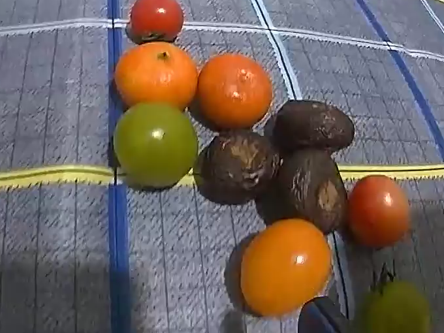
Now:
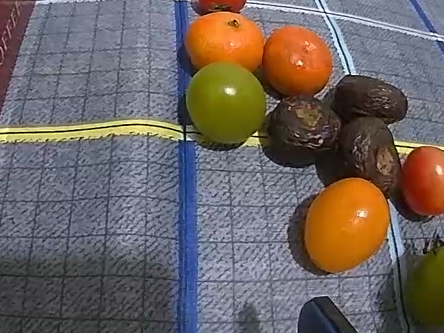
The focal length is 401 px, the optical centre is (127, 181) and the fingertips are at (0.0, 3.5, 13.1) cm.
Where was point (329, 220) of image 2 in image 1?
[265, 265]
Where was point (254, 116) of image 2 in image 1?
[183, 159]
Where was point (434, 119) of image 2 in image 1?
[386, 137]
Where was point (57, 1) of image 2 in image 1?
out of view
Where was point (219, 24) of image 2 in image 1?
[149, 58]
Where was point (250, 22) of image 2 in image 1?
[183, 52]
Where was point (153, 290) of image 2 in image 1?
out of view
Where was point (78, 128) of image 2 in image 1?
[7, 177]
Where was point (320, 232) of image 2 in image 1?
[256, 277]
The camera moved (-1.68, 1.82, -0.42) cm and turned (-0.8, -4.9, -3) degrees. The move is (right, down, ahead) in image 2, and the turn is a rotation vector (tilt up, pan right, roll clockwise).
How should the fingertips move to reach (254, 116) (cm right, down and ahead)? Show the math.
In image 1: (183, 159)
Lens distortion: too large to triangulate
Depth by eye ≈ 16.6 cm
Right of the camera ≈ 5.5 cm
Down from the camera ≈ -2.8 cm
Offset = (right, down, depth) - fingertips = (5.5, -2.8, 16.6) - (0.0, 3.5, 13.1) = (5.5, -6.3, 3.5) cm
Would closing now pinch that exact spot? no
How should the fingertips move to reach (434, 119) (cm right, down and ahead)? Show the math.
In image 1: (386, 137)
Lens distortion: too large to triangulate
Depth by eye ≈ 19.4 cm
Right of the camera ≈ 19.1 cm
Down from the camera ≈ -3.9 cm
Offset = (right, down, depth) - fingertips = (19.1, -3.9, 19.4) - (0.0, 3.5, 13.1) = (19.1, -7.4, 6.3) cm
Would closing now pinch that exact spot? no
